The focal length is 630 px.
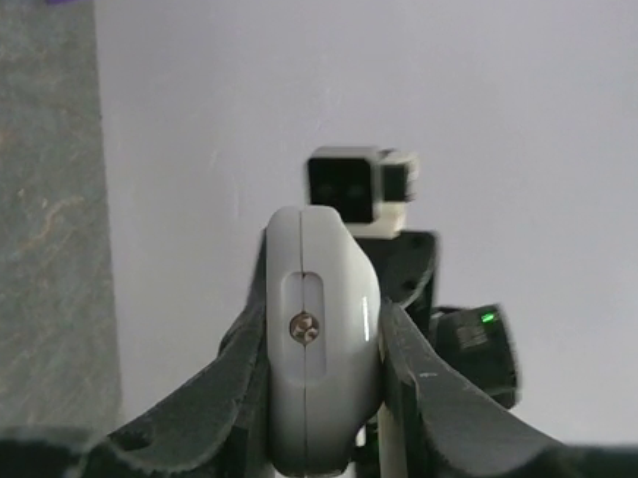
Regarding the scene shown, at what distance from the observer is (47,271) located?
25.64 inches

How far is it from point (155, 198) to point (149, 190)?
0.043 feet

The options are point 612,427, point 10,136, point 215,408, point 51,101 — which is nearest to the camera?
point 215,408

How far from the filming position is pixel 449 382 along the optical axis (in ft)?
0.321

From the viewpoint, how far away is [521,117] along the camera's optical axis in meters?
0.880

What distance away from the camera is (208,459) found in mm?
64

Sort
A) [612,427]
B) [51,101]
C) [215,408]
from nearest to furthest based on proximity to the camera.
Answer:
1. [215,408]
2. [51,101]
3. [612,427]

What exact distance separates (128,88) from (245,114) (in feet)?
0.552

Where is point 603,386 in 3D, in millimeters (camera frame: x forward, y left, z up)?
(859, -395, -205)

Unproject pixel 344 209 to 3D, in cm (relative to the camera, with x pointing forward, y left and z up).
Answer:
(36.3, -1.5, 1.7)

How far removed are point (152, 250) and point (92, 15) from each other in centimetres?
32.6

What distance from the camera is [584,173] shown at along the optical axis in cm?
87.3

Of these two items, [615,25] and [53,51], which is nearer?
[53,51]

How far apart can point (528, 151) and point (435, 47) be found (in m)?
0.198

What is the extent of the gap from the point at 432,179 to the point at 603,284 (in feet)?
0.919

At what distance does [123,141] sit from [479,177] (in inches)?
19.64

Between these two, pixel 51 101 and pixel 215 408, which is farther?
pixel 51 101

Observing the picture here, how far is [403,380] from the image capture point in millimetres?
97

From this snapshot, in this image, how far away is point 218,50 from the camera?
0.898 m

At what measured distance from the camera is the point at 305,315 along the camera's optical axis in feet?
0.346

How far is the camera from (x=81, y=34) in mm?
801

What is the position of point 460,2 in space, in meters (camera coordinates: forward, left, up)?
(0.892, -0.203, 0.340)

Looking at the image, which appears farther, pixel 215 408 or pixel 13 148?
pixel 13 148
